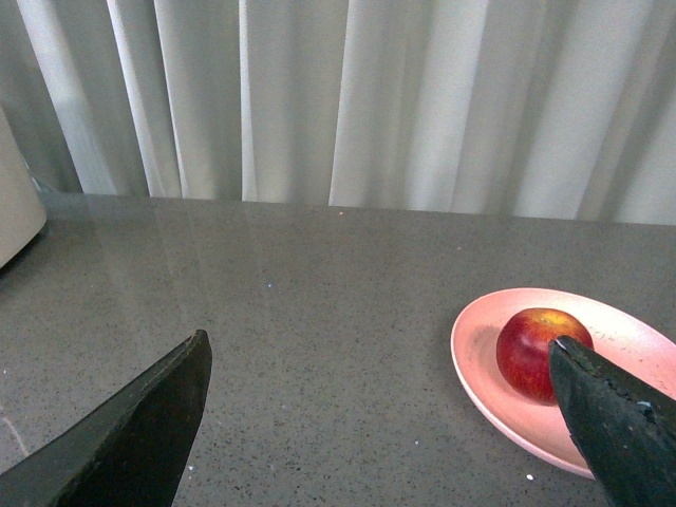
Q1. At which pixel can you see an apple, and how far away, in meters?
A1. (534, 348), 0.353 m

